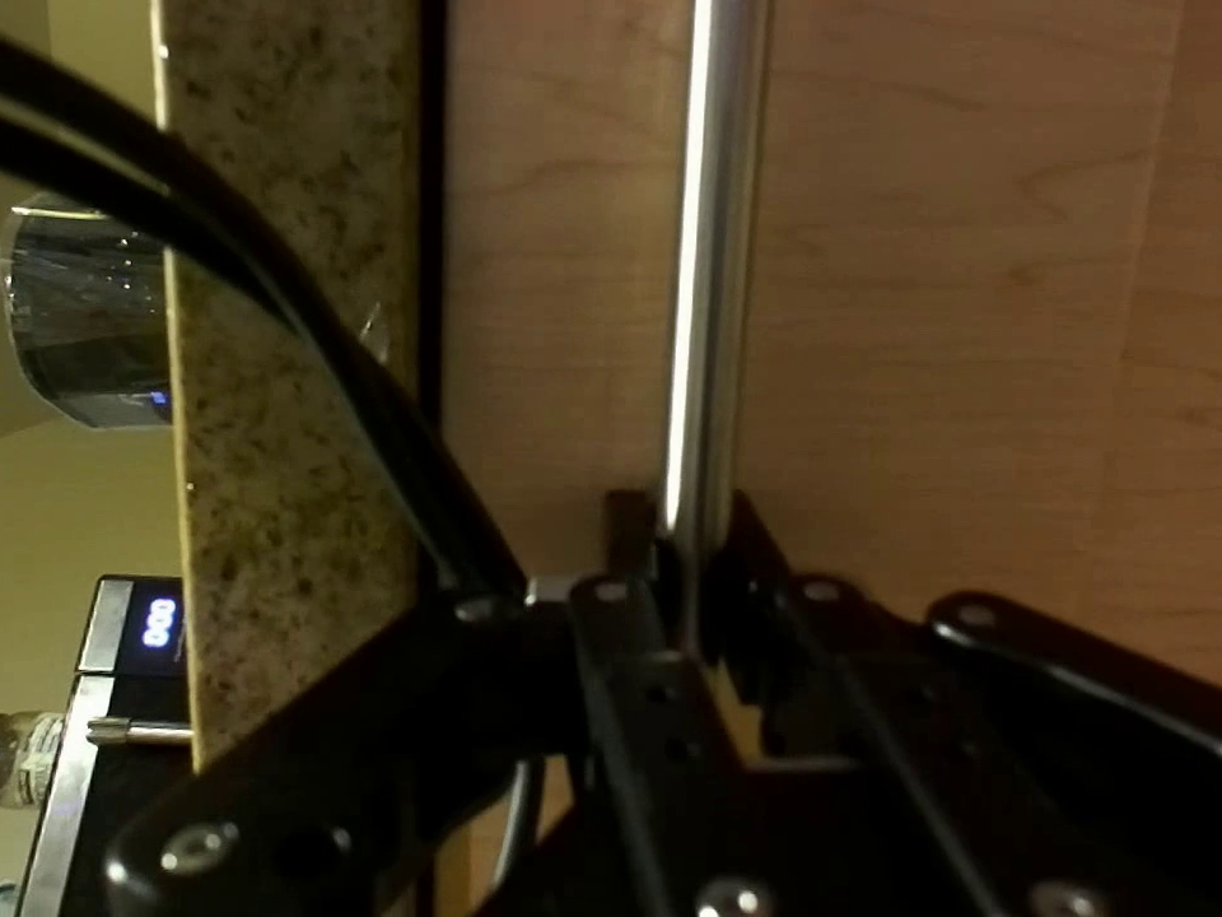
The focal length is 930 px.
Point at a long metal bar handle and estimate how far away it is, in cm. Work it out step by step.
Position in the image: (703, 367)
Endpoints: (674, 323), (742, 328)
Span in pixels = sqrt((742 - 674)**2 + (328 - 323)**2) = 68 px
Physical span ~ 1.1 cm
Depth = focal length * physical span / span in pixels = 930 * 1.1 / 68 = 15.0 cm
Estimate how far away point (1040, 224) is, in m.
0.18
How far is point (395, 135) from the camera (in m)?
0.15
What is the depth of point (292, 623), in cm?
17.0
